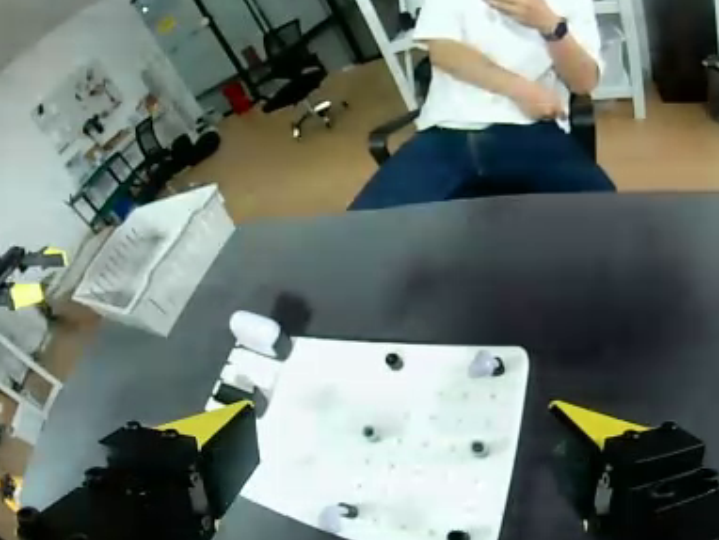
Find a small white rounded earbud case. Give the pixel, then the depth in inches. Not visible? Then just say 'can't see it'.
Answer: (253, 333), 14.1 inches
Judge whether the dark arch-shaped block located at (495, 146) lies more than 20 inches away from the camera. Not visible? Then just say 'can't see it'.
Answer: can't see it
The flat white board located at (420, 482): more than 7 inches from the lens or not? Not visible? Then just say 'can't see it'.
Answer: yes
